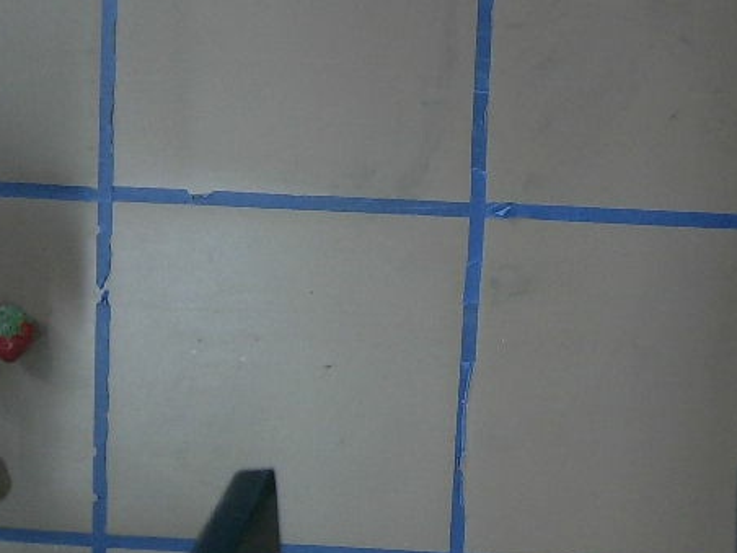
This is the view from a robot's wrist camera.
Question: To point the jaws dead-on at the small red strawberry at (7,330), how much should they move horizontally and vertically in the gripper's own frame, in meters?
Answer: Aligning the claw with the small red strawberry at (7,330) in the end effector's frame takes 0.296m to the left and 0.052m down.

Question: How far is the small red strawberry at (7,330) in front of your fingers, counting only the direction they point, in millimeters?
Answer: 315mm forward.

